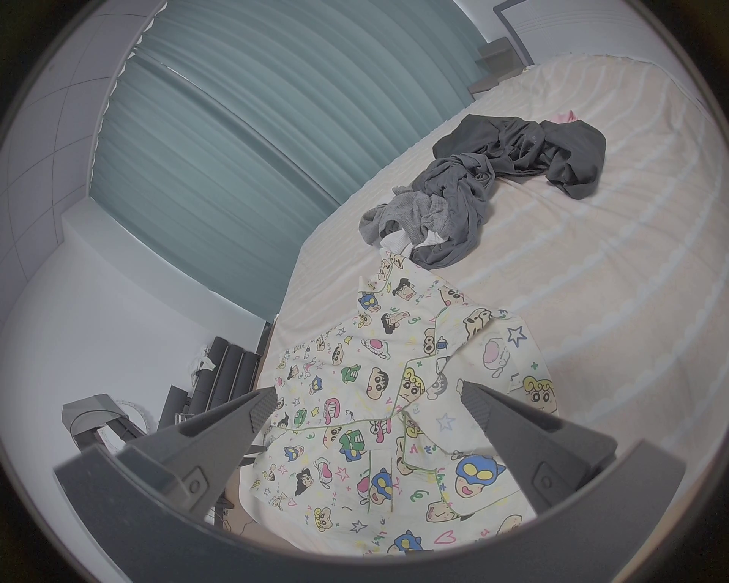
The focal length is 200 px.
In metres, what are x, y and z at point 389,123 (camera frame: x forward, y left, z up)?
(1.052, -0.169, 1.115)

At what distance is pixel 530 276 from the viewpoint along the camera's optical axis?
0.219 m

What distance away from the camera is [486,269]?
0.914ft

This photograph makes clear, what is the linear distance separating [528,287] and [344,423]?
34.8 centimetres

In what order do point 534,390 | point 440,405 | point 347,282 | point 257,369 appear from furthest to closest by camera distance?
point 257,369 → point 347,282 → point 440,405 → point 534,390

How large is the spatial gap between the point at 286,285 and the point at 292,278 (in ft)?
3.229

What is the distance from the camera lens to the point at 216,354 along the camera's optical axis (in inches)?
64.37

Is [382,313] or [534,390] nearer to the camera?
[534,390]

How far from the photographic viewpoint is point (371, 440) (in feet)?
0.818

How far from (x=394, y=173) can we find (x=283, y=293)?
5.557 feet

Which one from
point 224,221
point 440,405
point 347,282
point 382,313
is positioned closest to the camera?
point 440,405

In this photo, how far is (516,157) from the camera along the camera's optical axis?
10.42 inches

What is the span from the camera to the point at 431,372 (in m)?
0.249

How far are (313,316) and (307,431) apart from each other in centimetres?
34.5

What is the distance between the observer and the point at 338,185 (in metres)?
1.327

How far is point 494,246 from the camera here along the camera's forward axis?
28.6cm

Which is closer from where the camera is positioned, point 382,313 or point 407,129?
point 382,313

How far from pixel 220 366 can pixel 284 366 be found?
164.6 centimetres

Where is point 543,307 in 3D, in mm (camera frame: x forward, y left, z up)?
(188, -221, -19)

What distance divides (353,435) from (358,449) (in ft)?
0.080

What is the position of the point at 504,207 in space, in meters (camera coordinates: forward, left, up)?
(0.305, -0.264, 0.159)

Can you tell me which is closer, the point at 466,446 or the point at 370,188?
the point at 466,446

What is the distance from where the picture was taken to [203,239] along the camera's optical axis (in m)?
1.488
